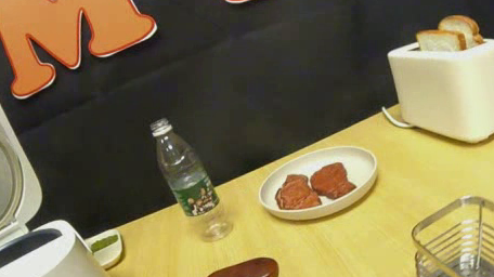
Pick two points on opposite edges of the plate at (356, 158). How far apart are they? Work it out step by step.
Actual size ~ 20.4 cm
Edge pixels: (260, 201), (376, 167)
Size in pixels = sqrt((376 - 260)**2 + (201 - 167)**2) = 121 px
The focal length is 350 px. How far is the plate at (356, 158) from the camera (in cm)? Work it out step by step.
Depth = focal length * actual size / size in pixels = 350 * 20.4 / 121 = 59.0 cm
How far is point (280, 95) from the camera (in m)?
0.764
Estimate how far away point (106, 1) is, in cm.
65.4
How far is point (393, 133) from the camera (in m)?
0.636
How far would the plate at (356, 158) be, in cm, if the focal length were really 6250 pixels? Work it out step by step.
Depth = focal length * actual size / size in pixels = 6250 * 20.4 / 121 = 1053.7 cm
